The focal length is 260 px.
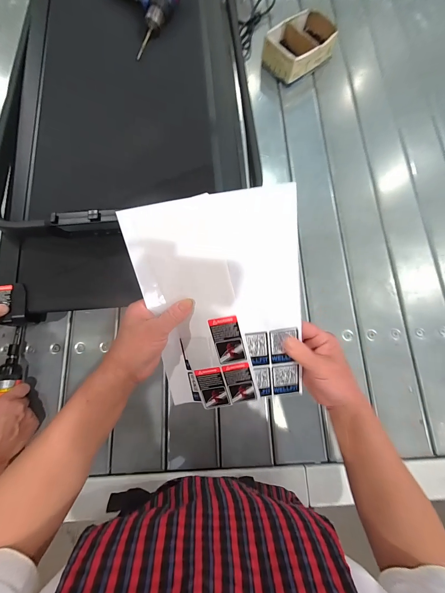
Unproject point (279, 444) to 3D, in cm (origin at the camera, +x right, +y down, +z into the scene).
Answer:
(10.8, 28.0, 49.4)

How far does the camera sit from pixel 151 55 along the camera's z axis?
669 mm

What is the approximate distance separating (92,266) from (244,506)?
0.543 meters

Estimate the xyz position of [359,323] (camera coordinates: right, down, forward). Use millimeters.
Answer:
(290, 57, 555)

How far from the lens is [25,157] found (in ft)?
1.876

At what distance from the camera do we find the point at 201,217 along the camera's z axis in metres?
0.266

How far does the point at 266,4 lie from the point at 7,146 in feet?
2.899

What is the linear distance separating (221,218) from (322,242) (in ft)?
1.365

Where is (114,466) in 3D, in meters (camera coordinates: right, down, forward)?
(-0.198, 0.313, 0.482)

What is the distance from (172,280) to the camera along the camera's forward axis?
28.7cm

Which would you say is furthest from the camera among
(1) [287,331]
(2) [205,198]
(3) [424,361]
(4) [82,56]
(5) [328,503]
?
(4) [82,56]

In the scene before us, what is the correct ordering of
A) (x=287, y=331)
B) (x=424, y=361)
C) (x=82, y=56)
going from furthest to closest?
(x=82, y=56)
(x=424, y=361)
(x=287, y=331)

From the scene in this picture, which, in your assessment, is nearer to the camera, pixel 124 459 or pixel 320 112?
pixel 124 459

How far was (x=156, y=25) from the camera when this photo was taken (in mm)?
653

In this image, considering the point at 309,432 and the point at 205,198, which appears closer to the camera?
the point at 205,198

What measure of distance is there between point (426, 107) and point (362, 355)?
743 millimetres

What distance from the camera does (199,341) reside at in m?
0.322

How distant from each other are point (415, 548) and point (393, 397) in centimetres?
29.9

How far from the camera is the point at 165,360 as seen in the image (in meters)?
0.338

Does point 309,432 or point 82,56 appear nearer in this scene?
point 309,432

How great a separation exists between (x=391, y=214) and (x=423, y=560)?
657 mm

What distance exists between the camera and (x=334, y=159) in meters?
0.667

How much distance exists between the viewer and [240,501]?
251mm
